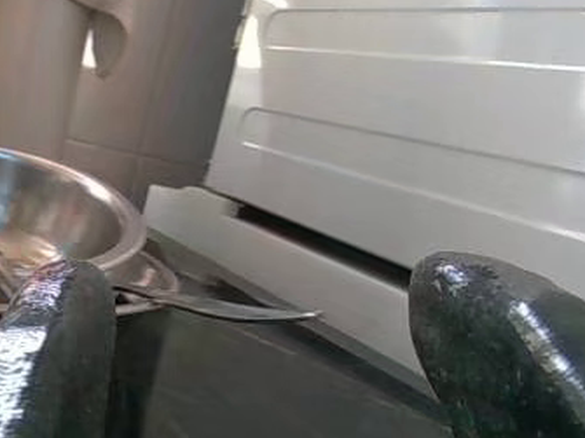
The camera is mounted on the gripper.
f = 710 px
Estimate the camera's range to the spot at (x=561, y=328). 7.6 centimeters
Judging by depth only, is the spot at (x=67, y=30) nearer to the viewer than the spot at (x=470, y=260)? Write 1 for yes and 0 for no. 0
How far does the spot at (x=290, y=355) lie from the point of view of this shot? 35.6 centimeters
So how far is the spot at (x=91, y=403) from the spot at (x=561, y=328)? 5.2 centimeters
